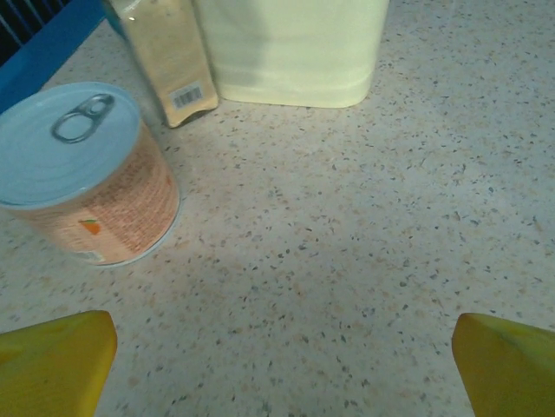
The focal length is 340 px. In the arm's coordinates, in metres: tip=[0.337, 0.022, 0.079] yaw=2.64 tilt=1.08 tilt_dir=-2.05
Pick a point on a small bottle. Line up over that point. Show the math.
Small bottle: at (169, 61)
Where the gripper would land: (289, 372)
Offset right in the image ≈ -0.067 m
Offset up in the image ≈ 0.156 m
Image right, in the arm's axes = (cos(yaw), sin(yaw)) = (cos(2.64), sin(2.64)) = (-0.877, 0.481)
Image up, in the arm's axes = (-sin(yaw), cos(yaw)) = (-0.481, -0.877)
Move = offset right * image right + offset up * image up = -0.067 * (-0.877, 0.481) + 0.156 * (-0.481, -0.877) = (-0.016, -0.169) m
New position = tip + move = (0.337, 0.022) + (-0.016, -0.169) = (0.321, -0.147) m
Distance to move = sqrt((-0.016)^2 + (-0.169)^2) = 0.170 m
Lined up already (within 0.02 m)? 0.170 >= 0.02, so no
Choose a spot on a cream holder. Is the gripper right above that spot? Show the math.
Cream holder: at (295, 48)
Where the gripper would land: (289, 372)
Offset right in the image ≈ 0.006 m
Offset up in the image ≈ 0.168 m
Image right, in the arm's axes = (cos(yaw), sin(yaw)) = (cos(2.64), sin(2.64)) = (-0.877, 0.481)
Image up, in the arm's axes = (-sin(yaw), cos(yaw)) = (-0.481, -0.877)
Move = offset right * image right + offset up * image up = 0.006 * (-0.877, 0.481) + 0.168 * (-0.481, -0.877) = (-0.086, -0.144) m
New position = tip + move = (0.337, 0.022) + (-0.086, -0.144) = (0.251, -0.122) m
Distance to move = sqrt((-0.086)^2 + (-0.144)^2) = 0.168 m
Lined up (within 0.02 m)? 0.168 >= 0.02, so no
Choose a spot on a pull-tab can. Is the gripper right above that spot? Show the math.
Pull-tab can: at (82, 174)
Where the gripper would land: (289, 372)
Offset right in the image ≈ -0.083 m
Offset up in the image ≈ 0.065 m
Image right, in the arm's axes = (cos(yaw), sin(yaw)) = (cos(2.64), sin(2.64)) = (-0.877, 0.481)
Image up, in the arm's axes = (-sin(yaw), cos(yaw)) = (-0.481, -0.877)
Move = offset right * image right + offset up * image up = -0.083 * (-0.877, 0.481) + 0.065 * (-0.481, -0.877) = (0.042, -0.097) m
New position = tip + move = (0.337, 0.022) + (0.042, -0.097) = (0.379, -0.075) m
Distance to move = sqrt(0.042^2 + (-0.097)^2) = 0.106 m
Lined up (within 0.02 m)? 0.106 >= 0.02, so no
